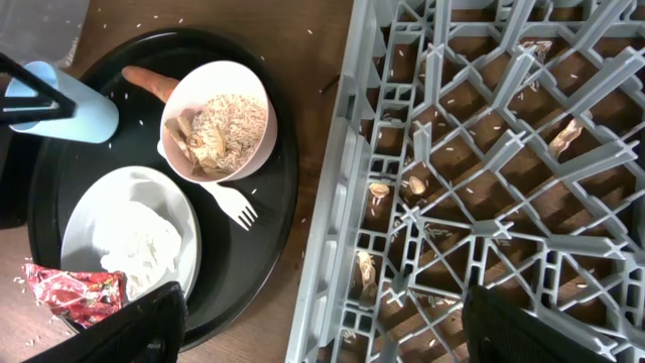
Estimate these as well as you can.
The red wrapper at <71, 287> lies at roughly 35.2 centimeters from the camera.
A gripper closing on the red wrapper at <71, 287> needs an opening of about 5.4 centimeters.
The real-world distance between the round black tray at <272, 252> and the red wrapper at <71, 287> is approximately 23.1 centimeters.
